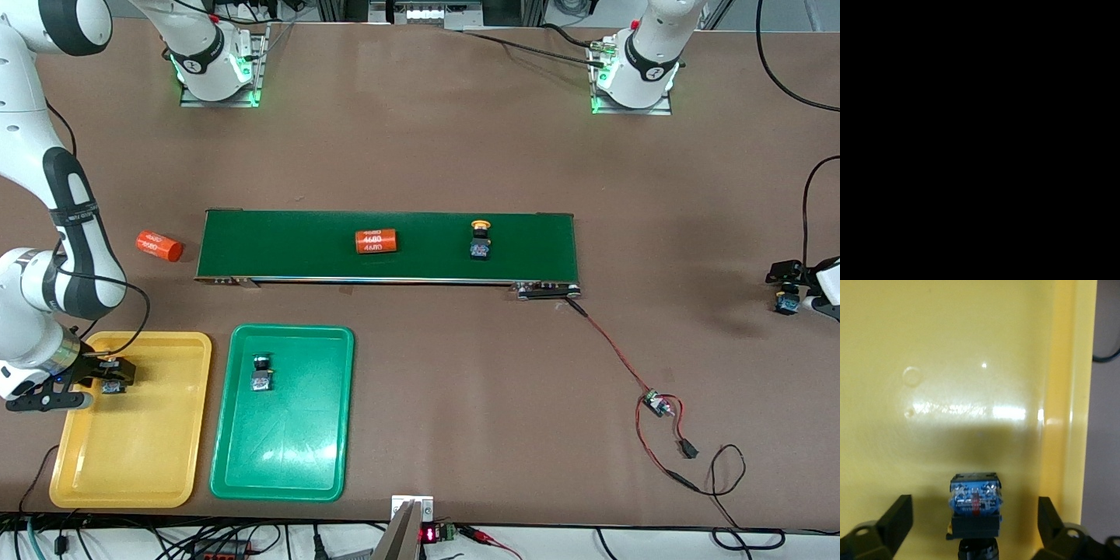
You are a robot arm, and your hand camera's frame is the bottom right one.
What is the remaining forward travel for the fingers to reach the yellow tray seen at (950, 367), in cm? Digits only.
3.0

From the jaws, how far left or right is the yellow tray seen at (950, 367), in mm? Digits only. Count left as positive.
22

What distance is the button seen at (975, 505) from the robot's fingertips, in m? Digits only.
0.010

